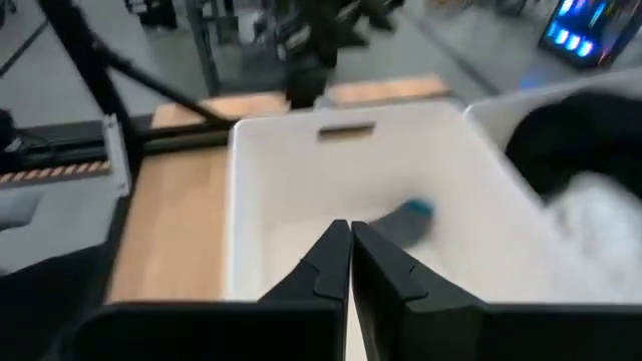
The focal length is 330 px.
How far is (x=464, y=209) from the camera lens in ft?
1.437

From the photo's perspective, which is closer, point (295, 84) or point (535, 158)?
point (535, 158)

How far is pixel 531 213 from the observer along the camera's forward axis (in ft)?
1.062

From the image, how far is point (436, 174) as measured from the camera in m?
0.495

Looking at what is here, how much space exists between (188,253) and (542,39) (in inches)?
139.14

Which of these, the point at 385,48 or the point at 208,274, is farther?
the point at 385,48

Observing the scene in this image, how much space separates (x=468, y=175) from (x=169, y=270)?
1.505 ft

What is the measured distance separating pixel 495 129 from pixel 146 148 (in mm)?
645

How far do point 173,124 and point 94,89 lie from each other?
7.31 inches

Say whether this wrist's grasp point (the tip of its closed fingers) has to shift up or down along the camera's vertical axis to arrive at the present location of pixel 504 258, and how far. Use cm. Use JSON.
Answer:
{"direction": "down", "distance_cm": 7.2}

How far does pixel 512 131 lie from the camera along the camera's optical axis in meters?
0.467

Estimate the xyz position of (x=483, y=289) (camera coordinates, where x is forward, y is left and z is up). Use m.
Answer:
(0.416, -0.211, -0.141)

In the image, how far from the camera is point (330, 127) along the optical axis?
0.441m

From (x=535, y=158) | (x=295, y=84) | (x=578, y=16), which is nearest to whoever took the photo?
(x=535, y=158)

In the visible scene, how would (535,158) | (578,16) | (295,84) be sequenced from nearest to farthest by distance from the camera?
(535,158) < (295,84) < (578,16)

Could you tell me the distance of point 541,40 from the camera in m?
2.905

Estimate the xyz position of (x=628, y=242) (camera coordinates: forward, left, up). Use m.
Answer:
(0.374, -0.359, -0.072)

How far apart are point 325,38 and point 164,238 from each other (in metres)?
0.406

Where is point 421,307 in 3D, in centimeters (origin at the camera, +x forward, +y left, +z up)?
(5.5, -1.7, -2.2)

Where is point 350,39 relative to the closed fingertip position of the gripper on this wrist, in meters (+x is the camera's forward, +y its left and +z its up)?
(0.287, -0.027, 0.191)

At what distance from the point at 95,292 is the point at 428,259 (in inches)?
19.70

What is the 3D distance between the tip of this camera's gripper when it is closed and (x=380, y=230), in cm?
44.4

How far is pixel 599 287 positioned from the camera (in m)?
0.264

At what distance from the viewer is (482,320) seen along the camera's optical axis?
37 mm

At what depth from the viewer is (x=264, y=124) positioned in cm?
41.8

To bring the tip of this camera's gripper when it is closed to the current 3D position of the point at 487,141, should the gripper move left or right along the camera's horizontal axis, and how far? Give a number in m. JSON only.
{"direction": "right", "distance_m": 0.187}
